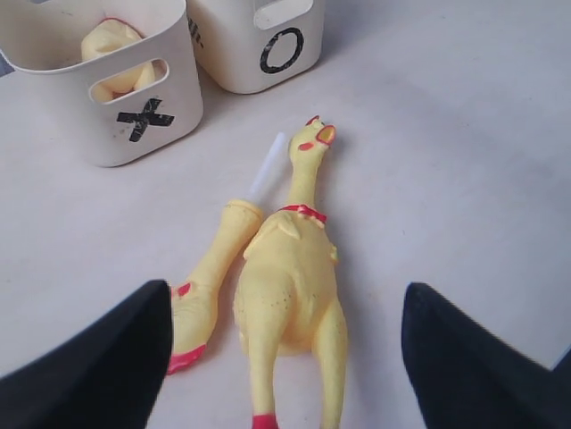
* **depth at the limb seen at (214, 268):** 394 mm
* **distance camera to the spot at (302, 236):** 375 mm
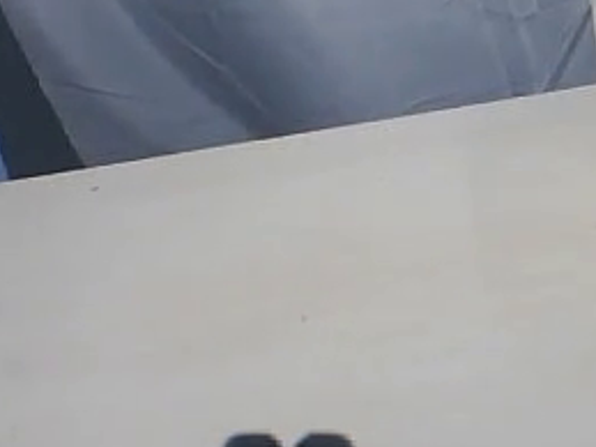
* **depth at the spot at (270, 252):** 581 mm
* **distance camera to the spot at (484, 21):** 835 mm
